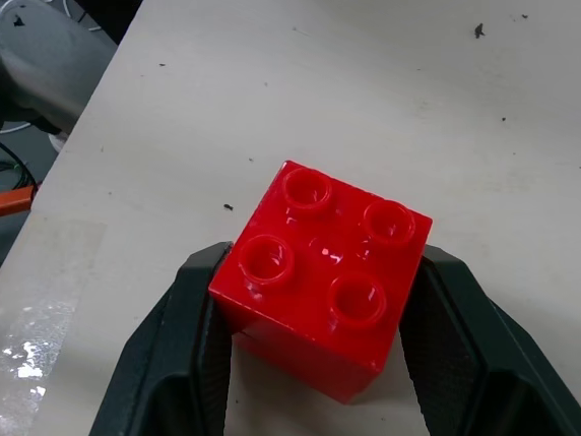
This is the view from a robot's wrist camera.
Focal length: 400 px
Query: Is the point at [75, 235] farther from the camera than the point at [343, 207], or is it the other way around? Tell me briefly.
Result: It's the point at [75, 235].
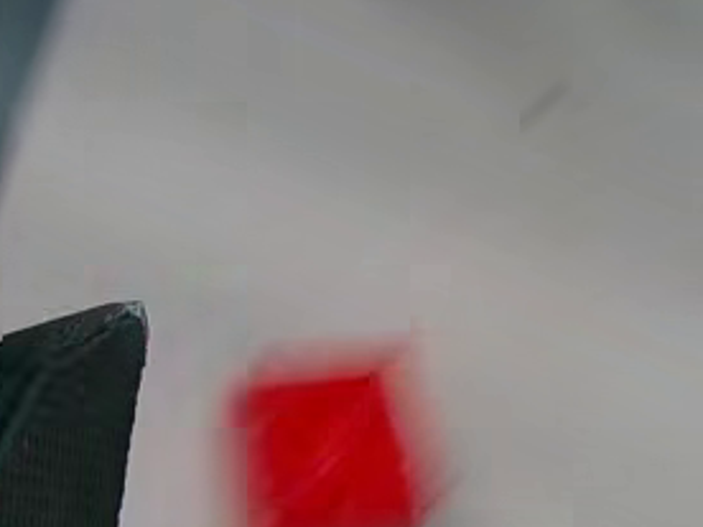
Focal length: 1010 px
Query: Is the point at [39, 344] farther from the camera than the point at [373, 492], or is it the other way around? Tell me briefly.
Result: It's the point at [373, 492].
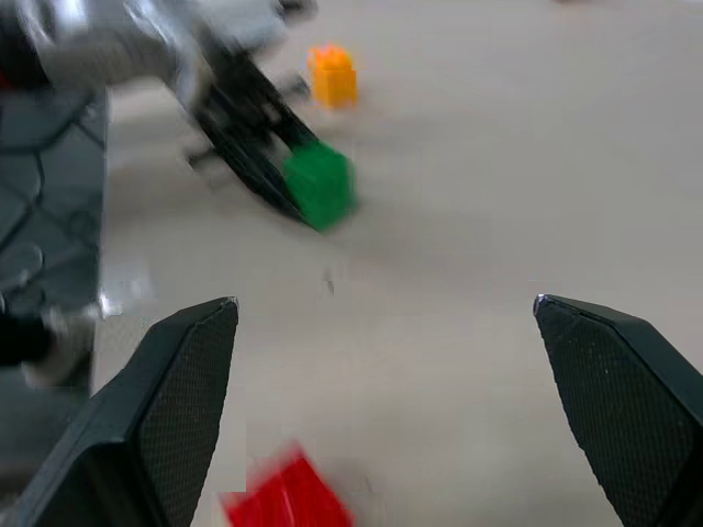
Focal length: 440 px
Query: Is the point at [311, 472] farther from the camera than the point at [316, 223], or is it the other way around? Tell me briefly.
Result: It's the point at [316, 223].
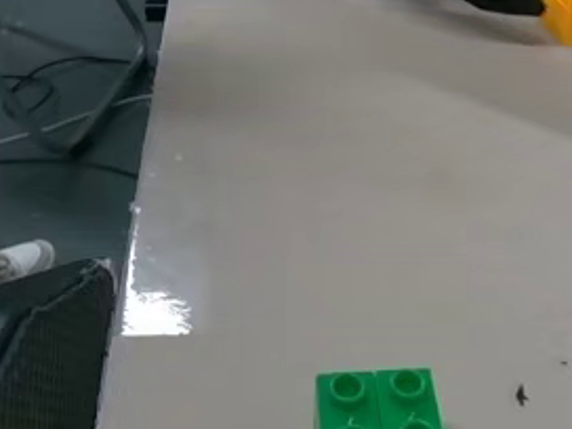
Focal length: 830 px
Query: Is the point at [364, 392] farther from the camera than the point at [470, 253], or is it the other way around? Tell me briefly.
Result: It's the point at [470, 253].
